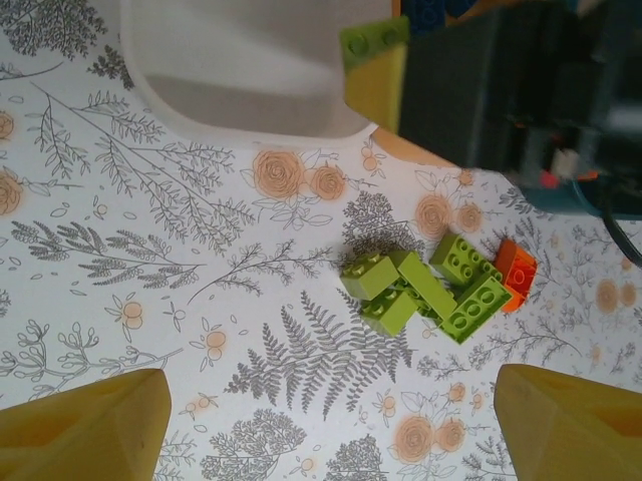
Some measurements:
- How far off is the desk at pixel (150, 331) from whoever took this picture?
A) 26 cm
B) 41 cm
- A
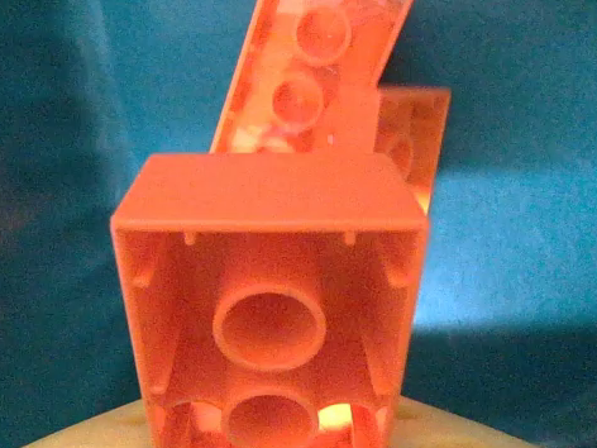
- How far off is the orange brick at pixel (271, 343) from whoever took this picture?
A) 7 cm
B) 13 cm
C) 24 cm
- A
